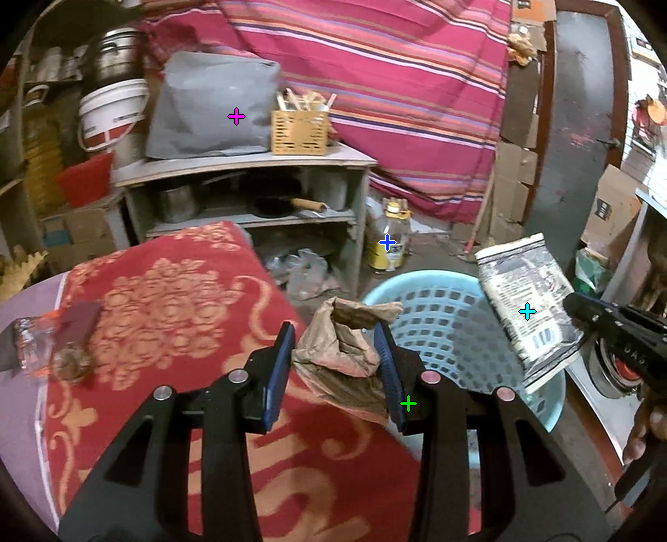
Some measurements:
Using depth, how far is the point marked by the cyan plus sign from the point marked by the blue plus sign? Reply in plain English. Around 37.4 inches, point to point.
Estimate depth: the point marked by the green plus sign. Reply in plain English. Looks like 2.6 inches.
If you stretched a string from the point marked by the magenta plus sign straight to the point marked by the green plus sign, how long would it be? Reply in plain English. It's about 30.8 inches.
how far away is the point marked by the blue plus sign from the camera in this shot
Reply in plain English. The depth is 42.8 inches.
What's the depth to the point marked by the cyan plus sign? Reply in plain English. I'd estimate 5.9 inches.
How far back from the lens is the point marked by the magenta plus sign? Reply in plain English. Roughly 24.2 inches.
